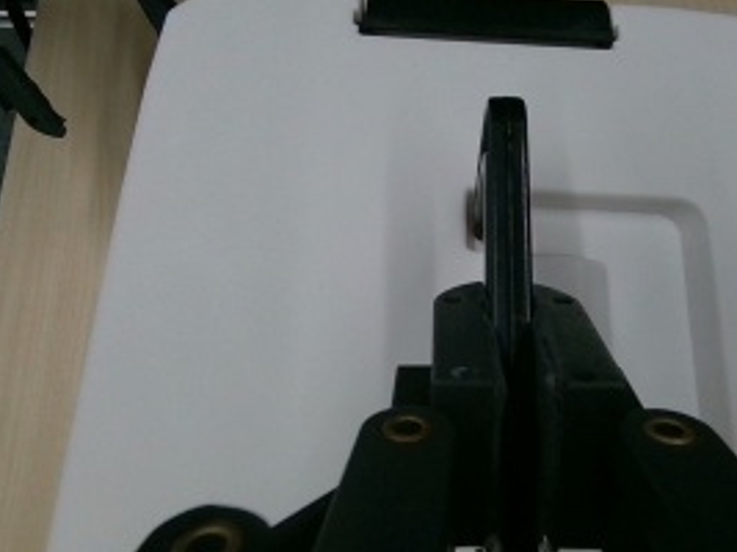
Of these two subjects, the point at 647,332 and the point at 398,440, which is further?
the point at 647,332

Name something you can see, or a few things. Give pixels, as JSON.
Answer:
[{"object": "black latch", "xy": [487, 17]}]

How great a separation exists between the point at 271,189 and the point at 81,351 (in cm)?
20.9

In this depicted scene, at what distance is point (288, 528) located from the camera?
0.207ft

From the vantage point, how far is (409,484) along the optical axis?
61 millimetres

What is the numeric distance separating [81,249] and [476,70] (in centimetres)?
25.1

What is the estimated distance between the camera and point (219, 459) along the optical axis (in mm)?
119

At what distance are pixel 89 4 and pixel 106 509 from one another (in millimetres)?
363

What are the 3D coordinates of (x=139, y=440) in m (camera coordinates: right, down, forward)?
(-0.044, 0.032, 0.122)

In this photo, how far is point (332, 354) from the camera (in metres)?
0.127

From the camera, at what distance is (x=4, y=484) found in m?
0.293

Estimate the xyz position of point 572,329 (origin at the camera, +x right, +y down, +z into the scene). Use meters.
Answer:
(0.030, 0.008, 0.085)

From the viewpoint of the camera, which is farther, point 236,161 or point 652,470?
point 236,161

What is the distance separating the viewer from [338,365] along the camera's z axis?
4.95 inches

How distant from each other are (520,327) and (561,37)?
0.104 metres

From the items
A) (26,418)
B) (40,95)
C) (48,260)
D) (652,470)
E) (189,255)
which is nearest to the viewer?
(652,470)

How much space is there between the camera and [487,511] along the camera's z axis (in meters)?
0.075

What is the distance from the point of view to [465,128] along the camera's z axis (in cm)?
15.0
